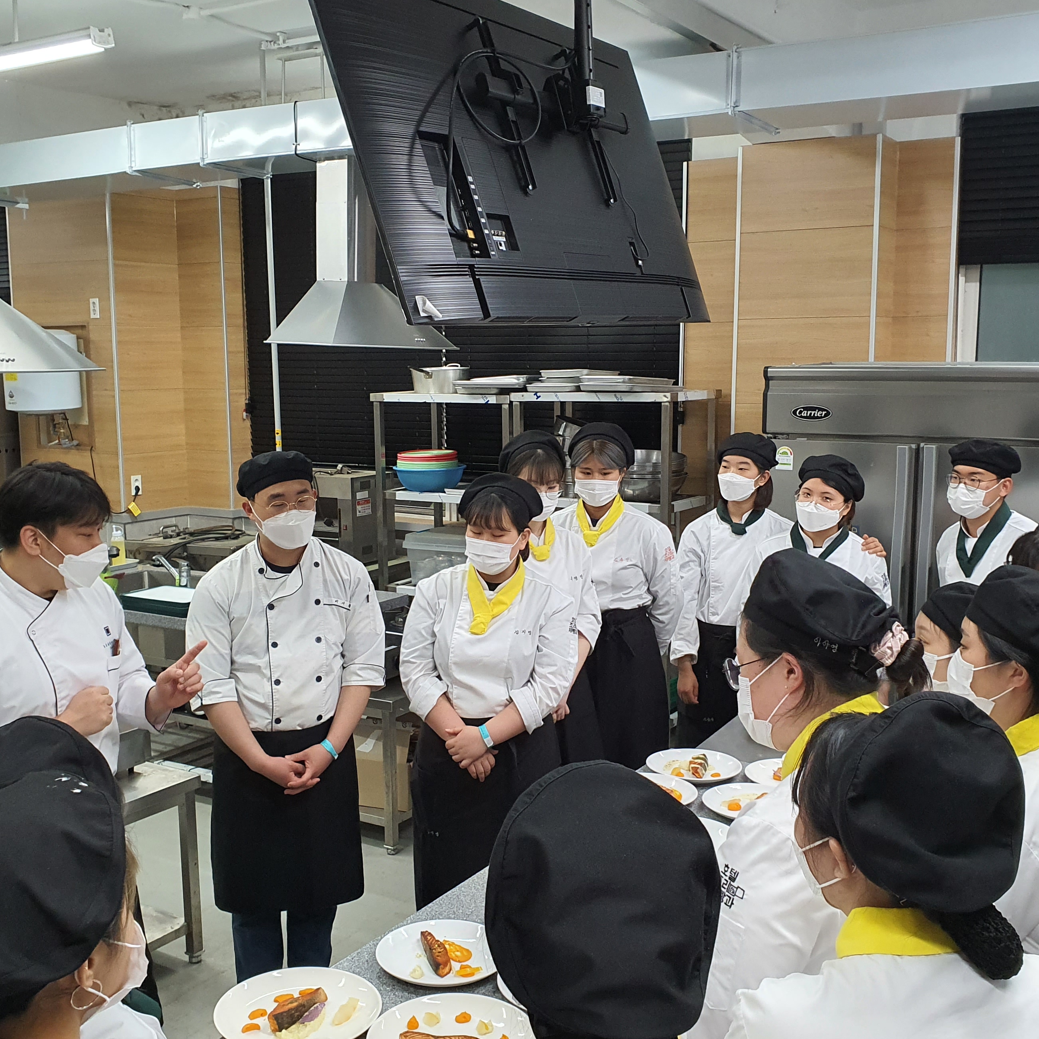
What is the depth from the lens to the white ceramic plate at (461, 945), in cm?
229.5
